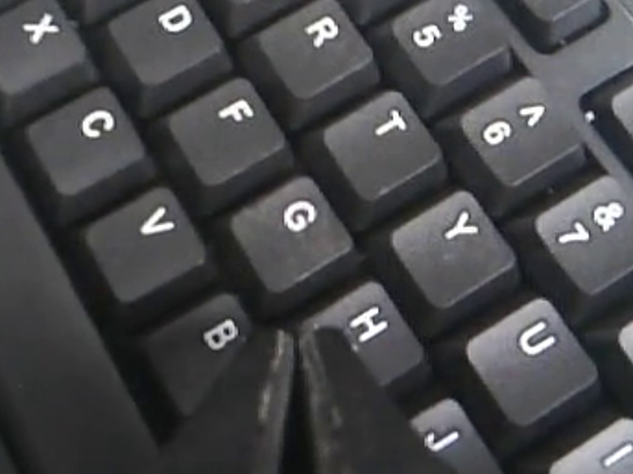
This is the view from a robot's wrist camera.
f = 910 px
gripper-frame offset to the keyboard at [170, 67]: 1.9cm left, 4.2cm up and 3.9cm forward
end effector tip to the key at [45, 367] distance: 3.7cm
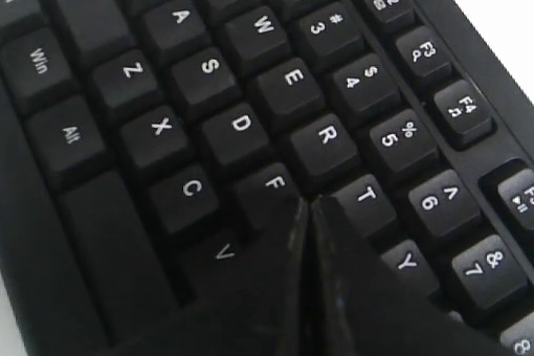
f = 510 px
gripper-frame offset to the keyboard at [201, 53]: 2.9cm left, 4.0cm up and 4.1cm forward
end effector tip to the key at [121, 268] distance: 4.6cm
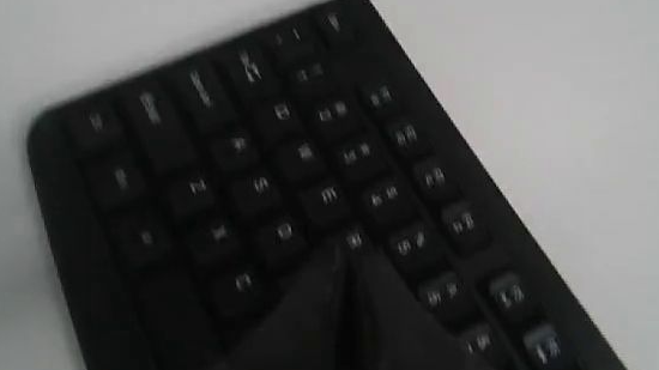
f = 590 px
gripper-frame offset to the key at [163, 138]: 6.2cm left, 0.6cm up and 9.5cm forward
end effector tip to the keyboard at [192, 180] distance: 9.9cm
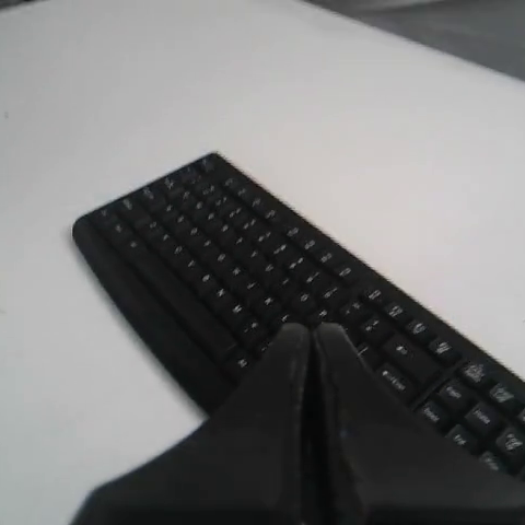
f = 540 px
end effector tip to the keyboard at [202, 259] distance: 28.1cm
